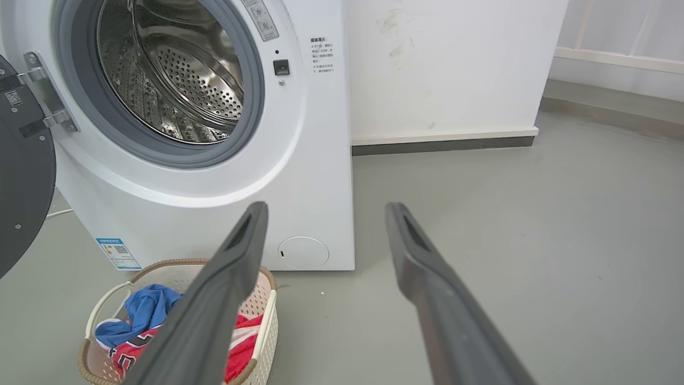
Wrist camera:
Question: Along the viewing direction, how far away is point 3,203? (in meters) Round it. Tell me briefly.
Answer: Around 0.42 m.

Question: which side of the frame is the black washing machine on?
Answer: left side, but it's white, not black

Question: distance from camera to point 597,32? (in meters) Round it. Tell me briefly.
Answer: I'd say 1.34 m.

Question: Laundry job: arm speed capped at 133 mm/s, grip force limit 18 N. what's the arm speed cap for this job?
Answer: 133 mm/s

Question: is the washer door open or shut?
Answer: open

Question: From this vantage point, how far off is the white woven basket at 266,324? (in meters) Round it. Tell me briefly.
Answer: Maybe 0.45 m.

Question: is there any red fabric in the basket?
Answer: Yes, there's red fabric in the basket.

